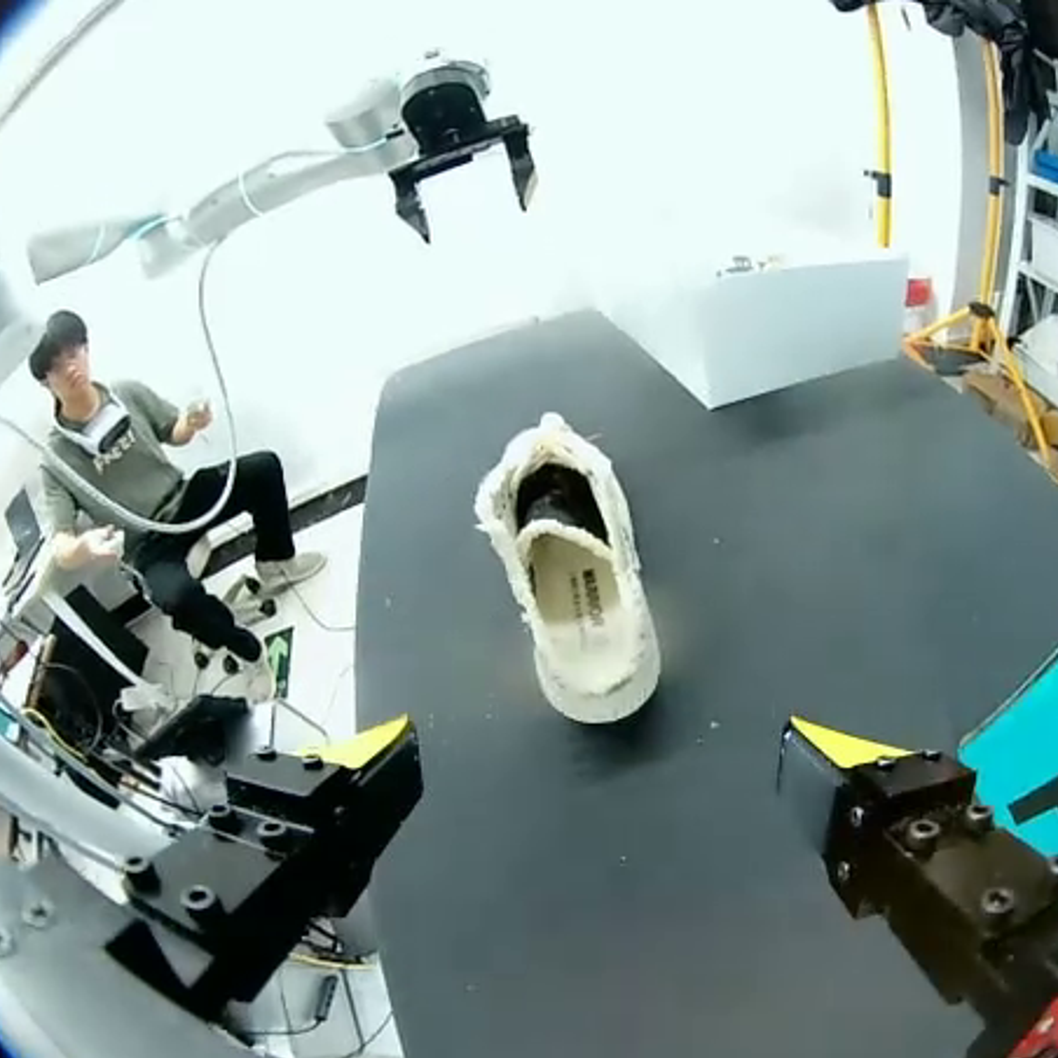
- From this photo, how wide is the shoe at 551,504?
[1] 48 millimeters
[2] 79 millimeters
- 2
